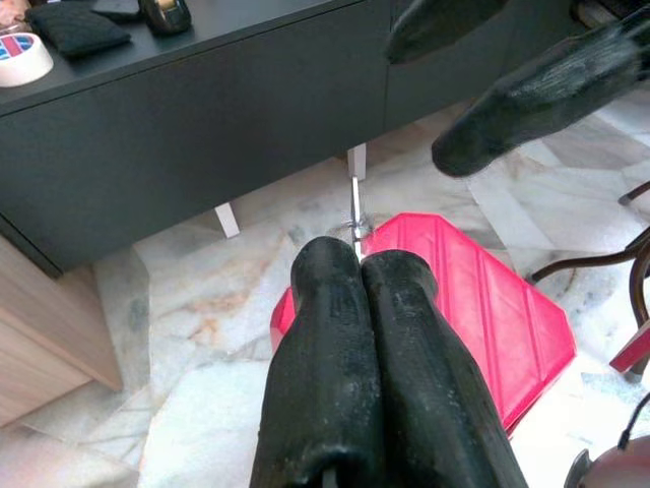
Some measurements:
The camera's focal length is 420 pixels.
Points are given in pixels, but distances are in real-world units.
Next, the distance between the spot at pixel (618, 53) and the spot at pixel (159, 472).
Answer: 925 millimeters
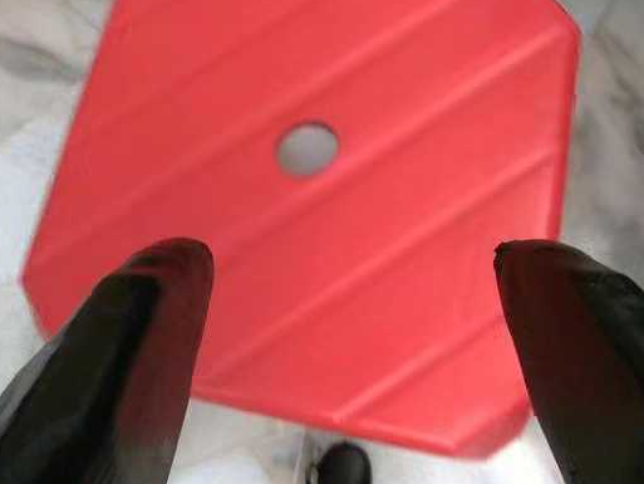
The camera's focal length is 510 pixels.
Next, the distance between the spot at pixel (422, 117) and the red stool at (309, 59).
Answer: 69 millimeters
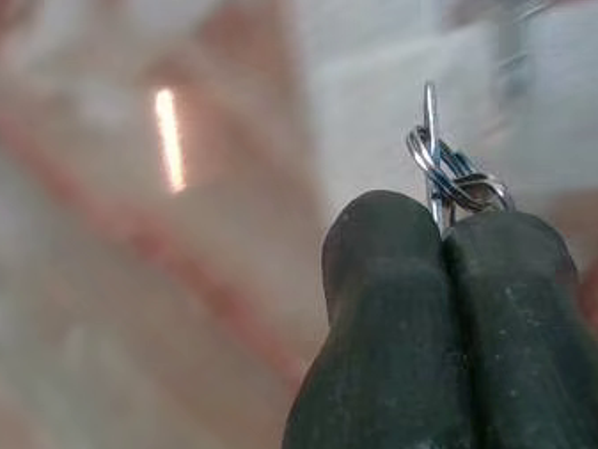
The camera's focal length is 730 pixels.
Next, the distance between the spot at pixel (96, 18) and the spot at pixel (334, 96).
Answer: 64 millimeters
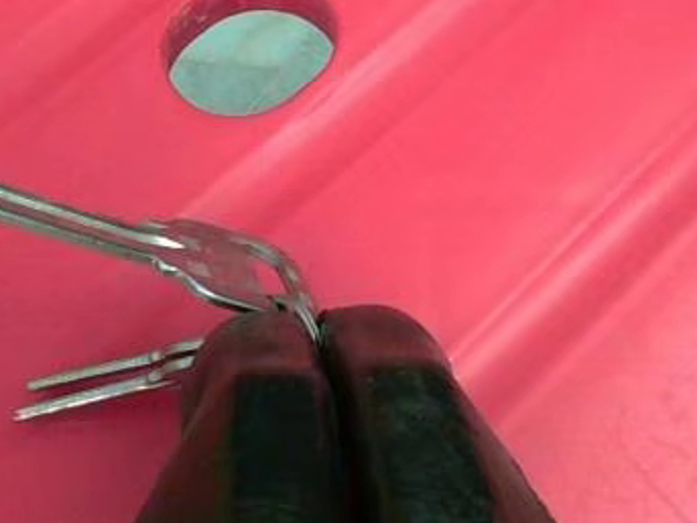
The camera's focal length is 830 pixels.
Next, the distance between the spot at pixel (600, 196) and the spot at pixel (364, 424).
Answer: 72 millimeters
